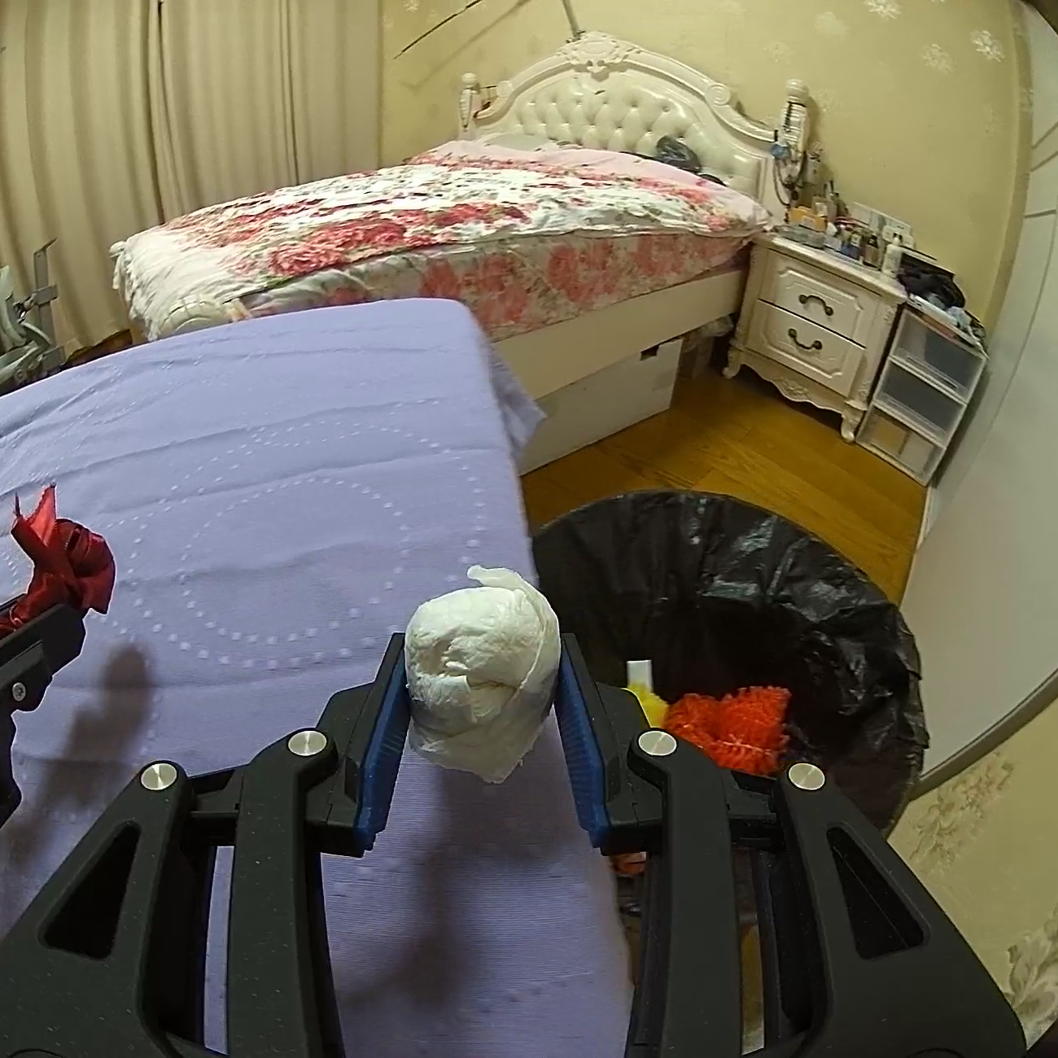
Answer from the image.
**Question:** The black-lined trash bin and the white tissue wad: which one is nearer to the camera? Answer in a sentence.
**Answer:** The nearer to the camera, of the black-lined trash bin and the white tissue wad, is the white tissue wad.

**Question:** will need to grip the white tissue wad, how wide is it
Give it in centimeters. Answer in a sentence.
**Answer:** Side to side, the width of the white tissue wad is about 3.2 cm.

